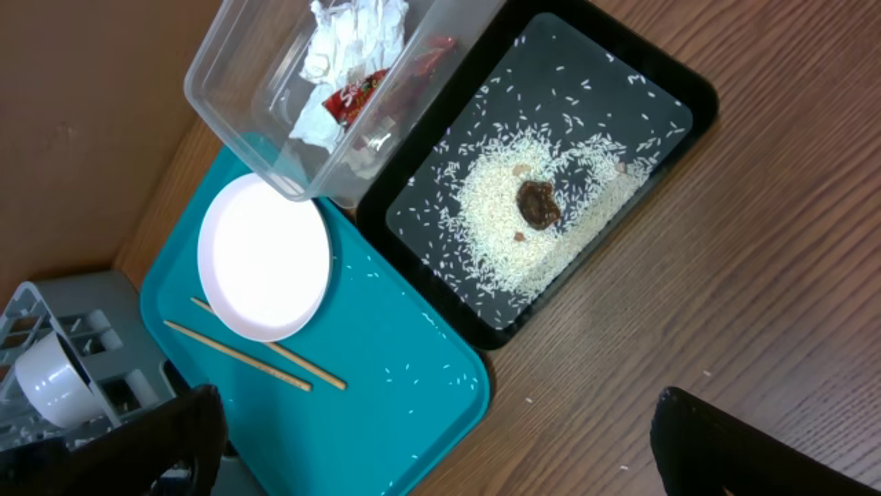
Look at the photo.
How should I move, left or right, to get my gripper in line with the teal tray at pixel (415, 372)?

left

